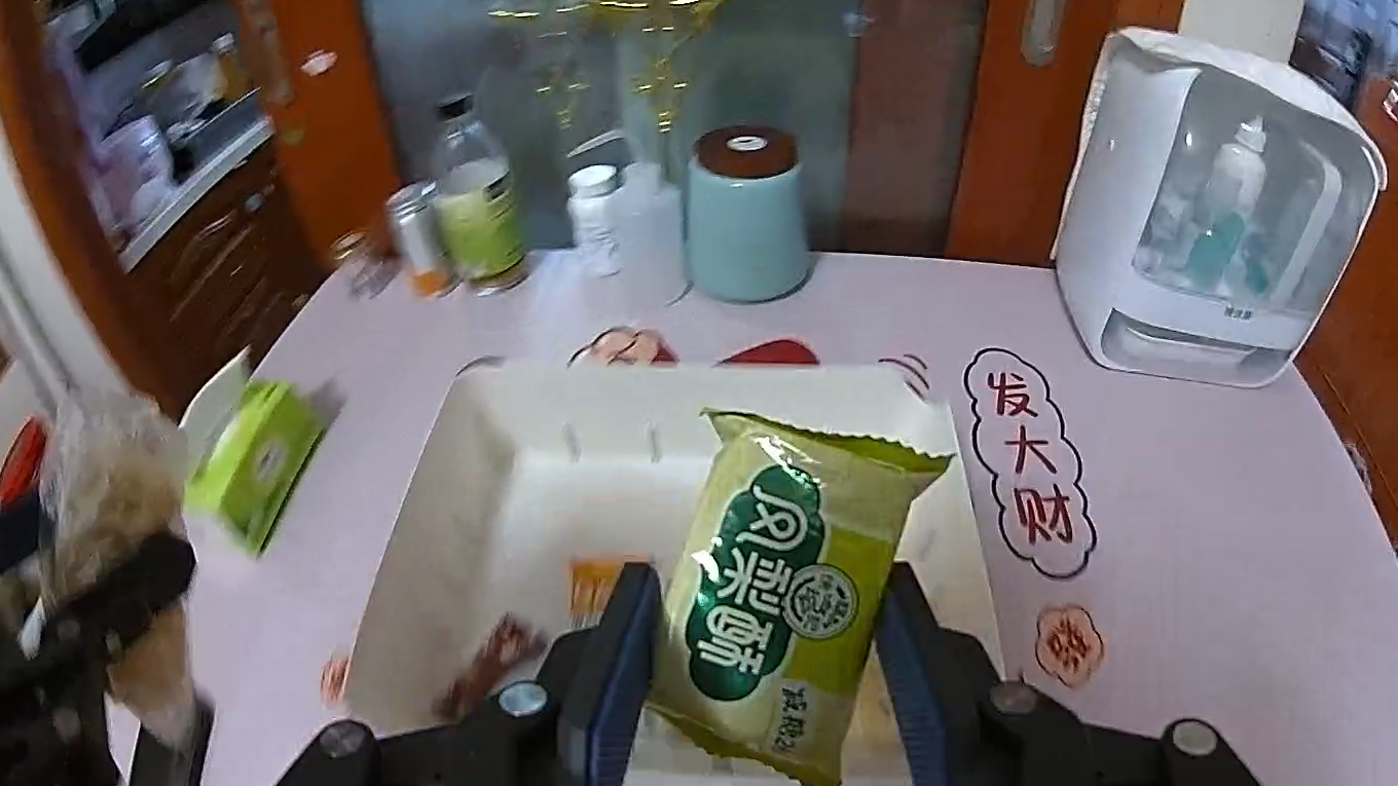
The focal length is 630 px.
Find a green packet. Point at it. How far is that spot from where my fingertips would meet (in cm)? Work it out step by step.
Where the fingertips would meet: pixel (770, 587), depth ≈ 12.9 cm
Green packet: pixel (801, 516), depth ≈ 10.7 cm
Ahead = object depth - fingertip depth = 10.7 - 12.9 = -2.2 cm
Right of the fingertips ≈ 0.5 cm
Down from the fingertips ≈ -1.9 cm
Distance = sqrt(ahead^2 + right^2 + down^2) = sqrt((-2.2)^2 + 0.5^2 + (-1.9)^2) = 2.9 cm
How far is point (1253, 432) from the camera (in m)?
0.460
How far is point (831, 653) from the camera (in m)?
0.101
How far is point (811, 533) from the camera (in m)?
0.106
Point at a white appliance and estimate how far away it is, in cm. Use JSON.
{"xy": [1223, 191], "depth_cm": 37.8}
